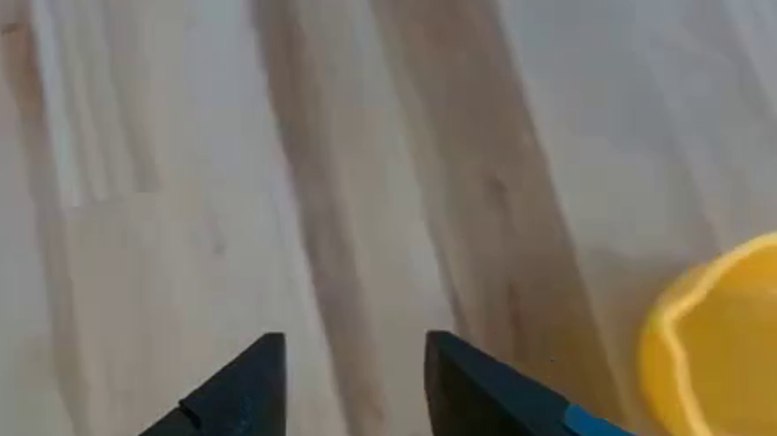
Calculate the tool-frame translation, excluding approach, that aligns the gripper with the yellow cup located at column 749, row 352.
0.128 m to the right, 0.034 m down
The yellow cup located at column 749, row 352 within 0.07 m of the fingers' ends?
No
